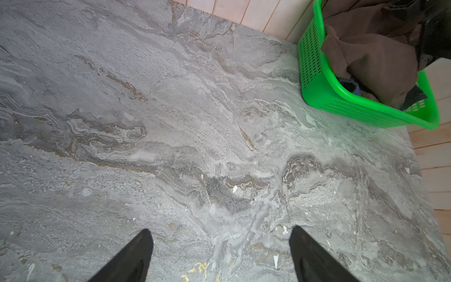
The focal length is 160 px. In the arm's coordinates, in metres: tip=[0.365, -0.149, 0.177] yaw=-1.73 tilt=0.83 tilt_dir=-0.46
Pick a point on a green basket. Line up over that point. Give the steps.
Green basket: pixel (324, 94)
Going straight down, the gripper lands at: (186, 216)
Offset right in the image ≈ 0.263 m
Offset up in the image ≈ 0.214 m
Image right, in the arm's axes = (cos(yaw), sin(yaw)) = (cos(-1.73), sin(-1.73)) = (-0.159, -0.987)
Image up, in the arm's axes = (-sin(yaw), cos(yaw)) = (0.987, -0.159)
Move = offset right × image right + offset up × image up = 0.263 × (-0.159, -0.987) + 0.214 × (0.987, -0.159) = (0.169, -0.294) m
Target = tip + move = (0.365, -0.149) + (0.169, -0.294) = (0.534, -0.443) m
Length of the move = √(0.169² + (-0.294)²) = 0.339 m
Lined up to begin with (within 0.02 m)? 0.339 ≥ 0.02, so no
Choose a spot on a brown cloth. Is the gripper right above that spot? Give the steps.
Brown cloth: pixel (367, 49)
Going straight down, the gripper lands at: (186, 216)
Offset right in the image ≈ 0.283 m
Offset up in the image ≈ 0.256 m
Image right, in the arm's axes = (cos(yaw), sin(yaw)) = (cos(-1.73), sin(-1.73)) = (-0.159, -0.987)
Image up, in the arm's axes = (-sin(yaw), cos(yaw)) = (0.987, -0.159)
Move = offset right × image right + offset up × image up = 0.283 × (-0.159, -0.987) + 0.256 × (0.987, -0.159) = (0.208, -0.320) m
Target = tip + move = (0.365, -0.149) + (0.208, -0.320) = (0.573, -0.469) m
Length of the move = √(0.208² + (-0.320)²) = 0.382 m
Lined up (within 0.02 m)? 0.382 ≥ 0.02, so no
